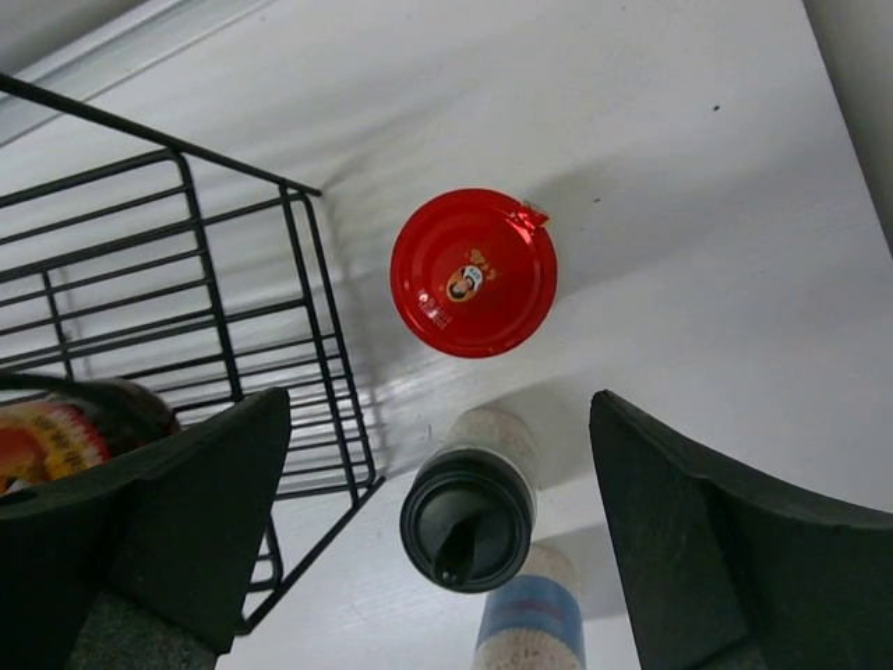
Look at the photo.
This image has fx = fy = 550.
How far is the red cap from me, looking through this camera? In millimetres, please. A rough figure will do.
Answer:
208 millimetres.
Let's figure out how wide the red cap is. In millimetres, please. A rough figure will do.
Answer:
64 millimetres.
